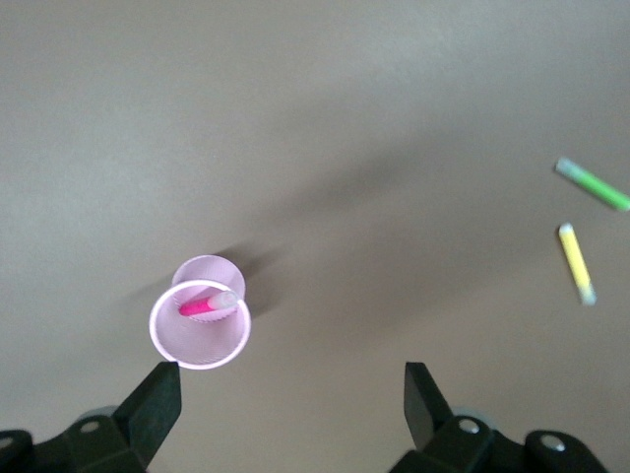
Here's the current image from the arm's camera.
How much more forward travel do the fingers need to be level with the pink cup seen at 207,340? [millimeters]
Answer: 241 mm.
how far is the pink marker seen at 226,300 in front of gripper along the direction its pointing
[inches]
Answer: 7.3 in.
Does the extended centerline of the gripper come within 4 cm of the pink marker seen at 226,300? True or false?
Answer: False.
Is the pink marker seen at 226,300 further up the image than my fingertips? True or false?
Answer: True.
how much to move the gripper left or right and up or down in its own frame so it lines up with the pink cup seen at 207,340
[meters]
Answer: 0.109 m to the left, 0.067 m down.
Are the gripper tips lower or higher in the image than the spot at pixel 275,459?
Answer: Higher.
